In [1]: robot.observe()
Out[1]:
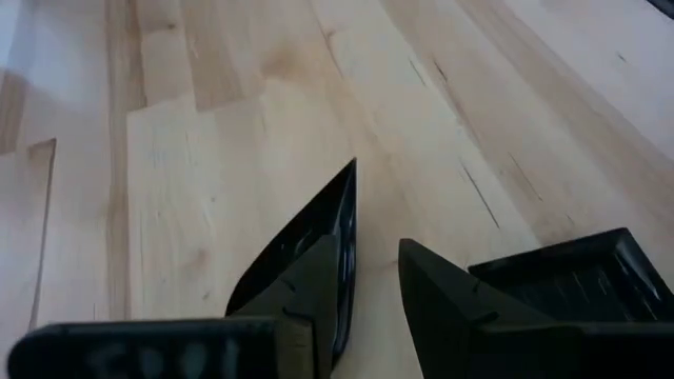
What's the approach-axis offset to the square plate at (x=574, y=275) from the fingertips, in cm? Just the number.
1.7
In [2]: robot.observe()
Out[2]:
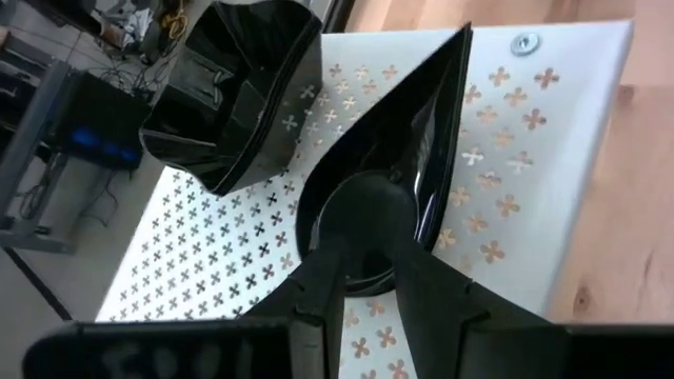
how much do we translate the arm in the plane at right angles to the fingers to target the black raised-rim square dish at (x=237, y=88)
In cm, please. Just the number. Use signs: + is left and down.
6.9, -4.5
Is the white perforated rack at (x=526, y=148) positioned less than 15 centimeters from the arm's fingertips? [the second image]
yes
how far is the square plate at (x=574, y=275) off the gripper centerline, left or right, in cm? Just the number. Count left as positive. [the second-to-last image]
-8.2
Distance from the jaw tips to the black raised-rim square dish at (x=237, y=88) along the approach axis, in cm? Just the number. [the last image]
10.7
